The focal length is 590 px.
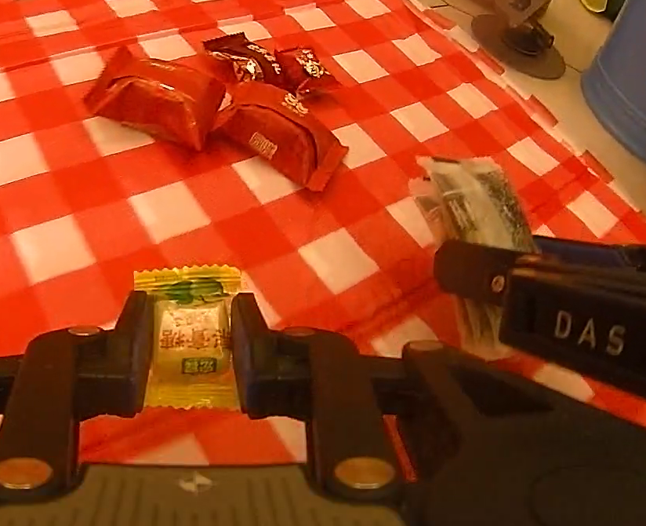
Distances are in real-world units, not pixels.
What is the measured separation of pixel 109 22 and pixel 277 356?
0.297 meters

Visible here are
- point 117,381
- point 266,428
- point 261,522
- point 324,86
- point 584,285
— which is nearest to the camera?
point 261,522

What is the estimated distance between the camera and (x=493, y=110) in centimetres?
37.0

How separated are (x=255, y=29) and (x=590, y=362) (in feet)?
1.000

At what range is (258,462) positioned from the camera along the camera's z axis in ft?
0.657

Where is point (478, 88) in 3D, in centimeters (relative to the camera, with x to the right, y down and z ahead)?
(11.1, -11.4, 38.1)

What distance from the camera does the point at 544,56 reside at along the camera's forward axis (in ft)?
1.475

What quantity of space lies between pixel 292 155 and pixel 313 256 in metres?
0.053

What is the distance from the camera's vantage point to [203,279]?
148 mm

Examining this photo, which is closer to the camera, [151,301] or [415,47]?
[151,301]

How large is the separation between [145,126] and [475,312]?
0.178 meters

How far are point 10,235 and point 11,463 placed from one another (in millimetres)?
190

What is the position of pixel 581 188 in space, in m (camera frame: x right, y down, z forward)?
(0.167, -0.040, 0.346)

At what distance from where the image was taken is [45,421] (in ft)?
0.229

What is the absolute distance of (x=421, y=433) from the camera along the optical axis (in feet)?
0.299

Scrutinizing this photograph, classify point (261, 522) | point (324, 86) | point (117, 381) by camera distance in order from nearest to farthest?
point (261, 522)
point (117, 381)
point (324, 86)

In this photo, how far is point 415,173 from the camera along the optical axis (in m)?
0.312

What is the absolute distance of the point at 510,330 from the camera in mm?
151

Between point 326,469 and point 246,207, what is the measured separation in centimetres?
20.9

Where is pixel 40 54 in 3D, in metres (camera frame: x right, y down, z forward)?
(-0.159, -0.117, 0.288)

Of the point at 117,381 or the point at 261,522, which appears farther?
the point at 117,381

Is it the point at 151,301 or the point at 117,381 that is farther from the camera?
the point at 151,301

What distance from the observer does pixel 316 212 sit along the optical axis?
27.8cm
